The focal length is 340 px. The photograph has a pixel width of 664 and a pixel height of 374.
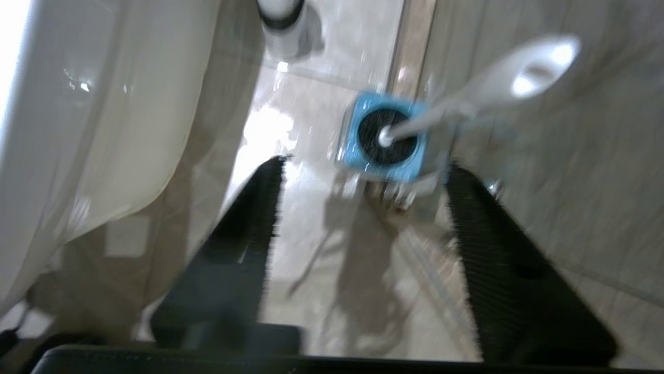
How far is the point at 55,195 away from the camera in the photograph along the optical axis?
238mm

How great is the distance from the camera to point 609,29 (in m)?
0.613

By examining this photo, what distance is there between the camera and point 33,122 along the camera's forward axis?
0.617 feet

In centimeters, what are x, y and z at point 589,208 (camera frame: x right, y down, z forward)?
(49.0, 4.2, 63.5)

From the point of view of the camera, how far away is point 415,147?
17.04 inches

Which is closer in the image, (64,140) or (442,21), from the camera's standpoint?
(64,140)

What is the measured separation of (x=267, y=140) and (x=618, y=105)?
2.183 feet

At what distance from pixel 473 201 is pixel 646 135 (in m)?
0.791

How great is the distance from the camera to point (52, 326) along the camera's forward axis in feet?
1.854

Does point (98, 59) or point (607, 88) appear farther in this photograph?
point (607, 88)

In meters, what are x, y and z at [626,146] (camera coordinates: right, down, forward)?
(0.569, -0.076, 0.641)

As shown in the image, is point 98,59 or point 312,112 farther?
point 312,112

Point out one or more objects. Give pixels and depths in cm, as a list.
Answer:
- holder (384, 137): 43.7 cm

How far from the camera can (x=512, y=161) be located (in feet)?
1.990

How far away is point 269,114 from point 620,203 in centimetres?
69.5

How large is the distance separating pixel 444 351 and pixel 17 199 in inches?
26.46

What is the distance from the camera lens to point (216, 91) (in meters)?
0.577

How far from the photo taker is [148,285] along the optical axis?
58.0 cm
